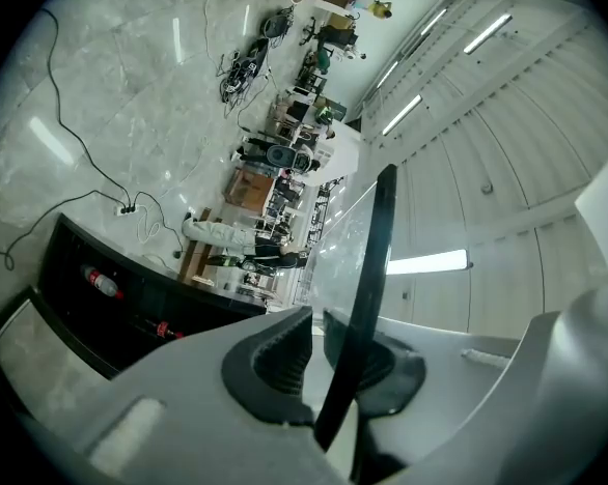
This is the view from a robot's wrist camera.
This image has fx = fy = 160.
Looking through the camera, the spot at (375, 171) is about 340 cm away.
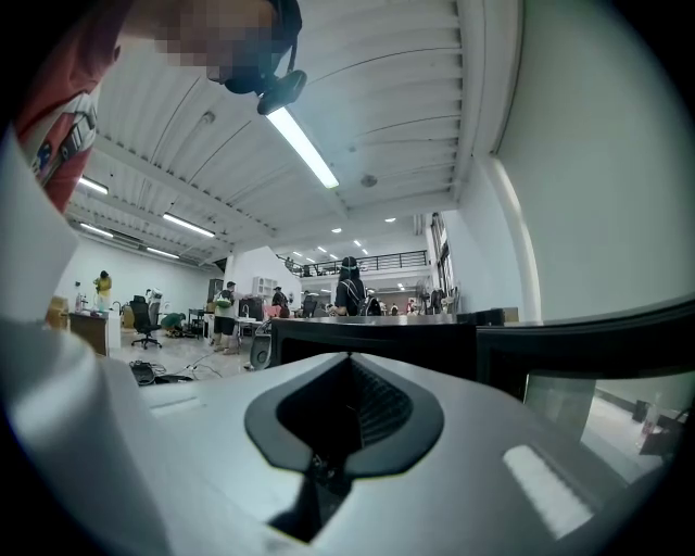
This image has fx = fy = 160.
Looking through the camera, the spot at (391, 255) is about 485 cm away.
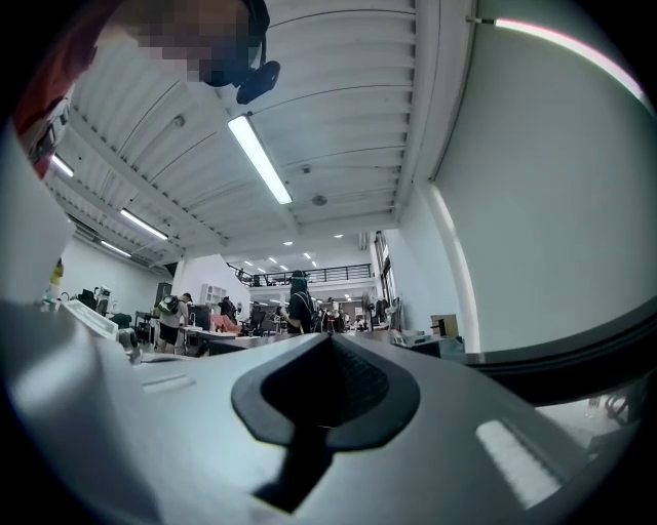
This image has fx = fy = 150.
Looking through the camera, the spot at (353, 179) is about 204 cm away.
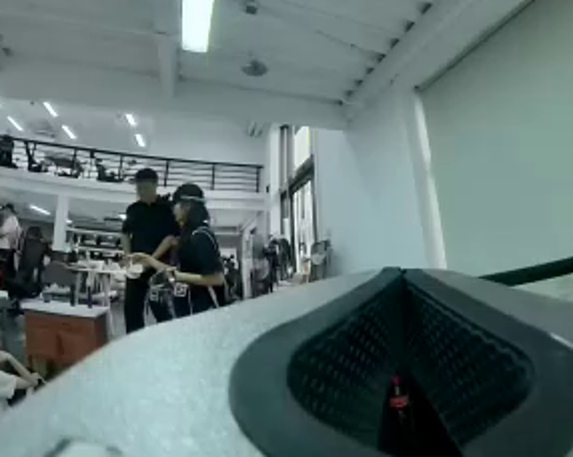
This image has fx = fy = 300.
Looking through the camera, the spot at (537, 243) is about 141 cm away.
